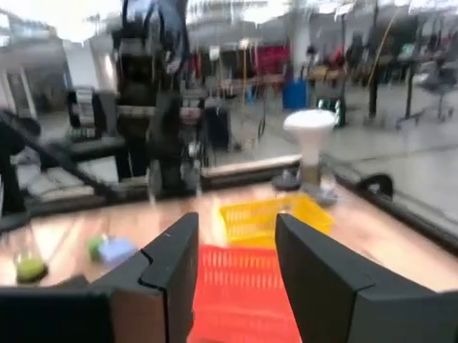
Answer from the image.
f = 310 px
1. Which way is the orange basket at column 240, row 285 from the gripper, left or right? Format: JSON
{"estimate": "right"}
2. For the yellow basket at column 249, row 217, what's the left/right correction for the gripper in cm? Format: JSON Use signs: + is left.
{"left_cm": -5.8}
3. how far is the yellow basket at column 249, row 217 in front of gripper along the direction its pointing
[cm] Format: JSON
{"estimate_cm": 37.0}
